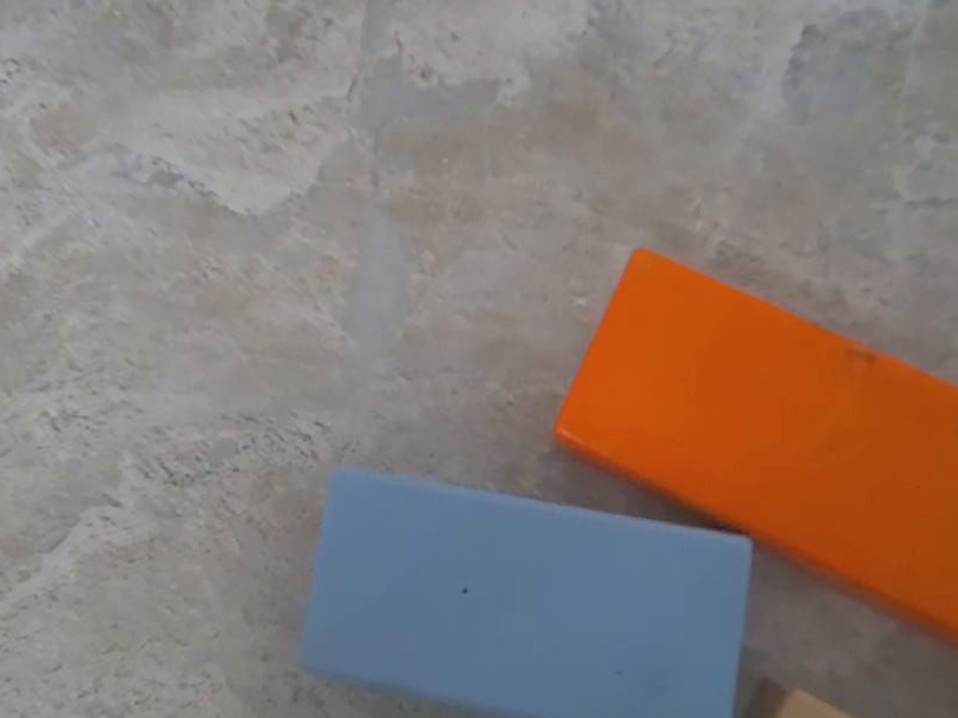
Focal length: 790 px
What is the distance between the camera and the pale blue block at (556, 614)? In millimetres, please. about 114 mm
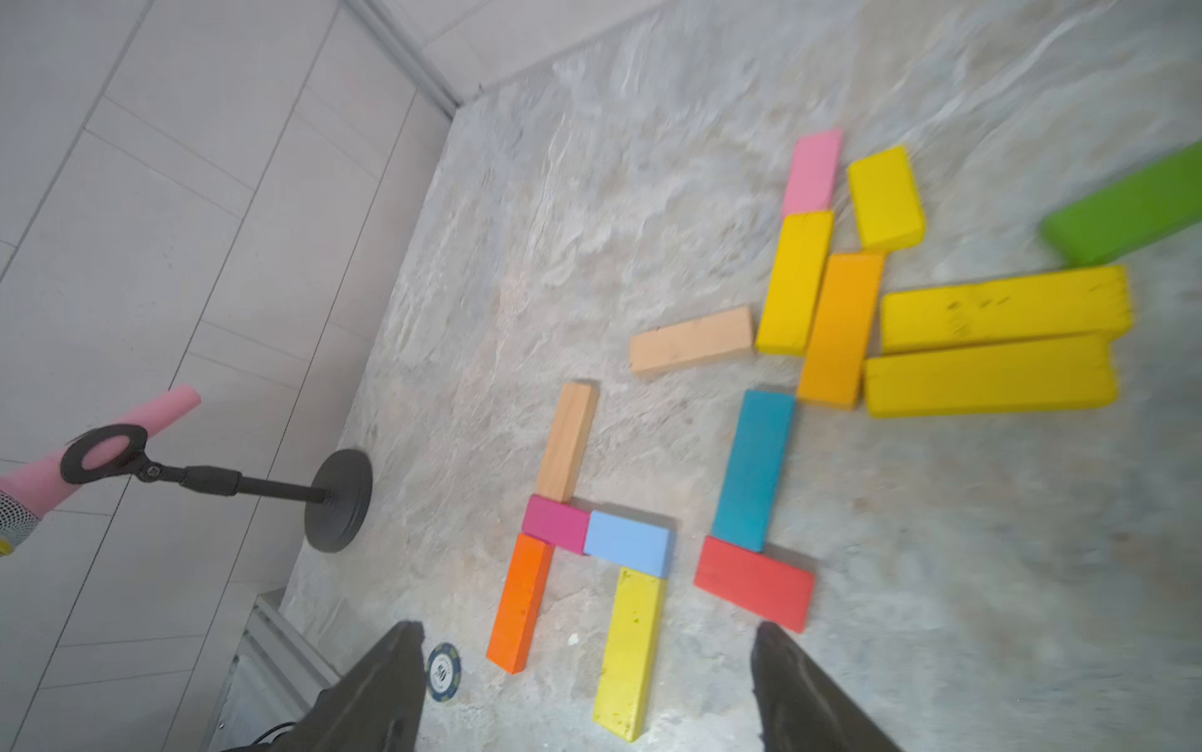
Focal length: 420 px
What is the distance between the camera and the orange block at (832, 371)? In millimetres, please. about 247 mm
